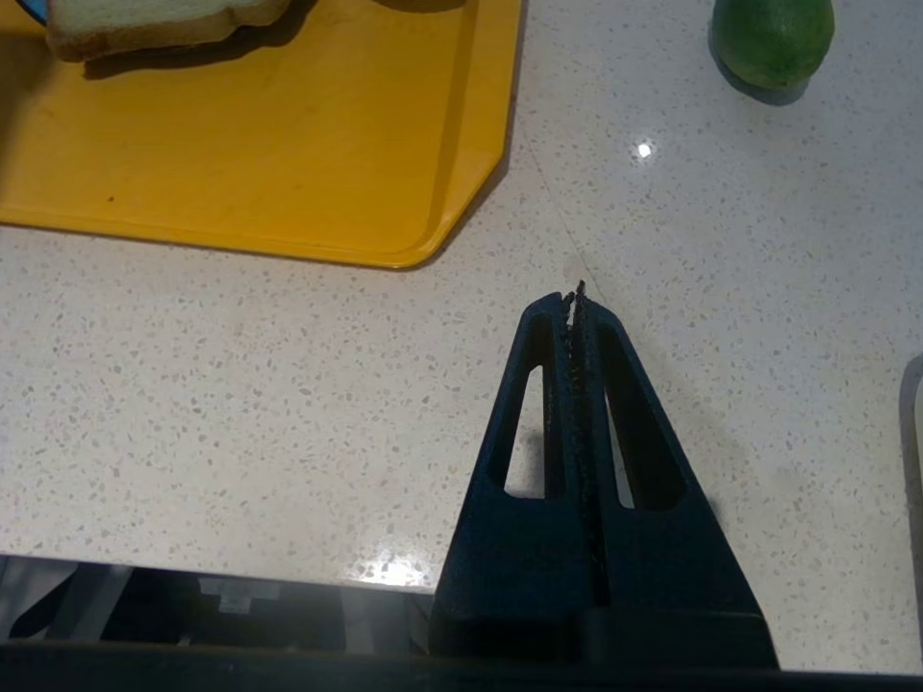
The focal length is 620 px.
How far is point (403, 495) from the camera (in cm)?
31.4
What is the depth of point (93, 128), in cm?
36.1
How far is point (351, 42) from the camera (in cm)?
39.2
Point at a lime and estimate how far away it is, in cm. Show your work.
Pixel: (771, 32)
Edges: (714, 45), (830, 45)
Size in pixels = 830 - 714 = 116 px
Physical size: about 6.4 cm
Depth = focal length * physical size / size in pixels = 620 * 6.4 / 116 = 34.2 cm
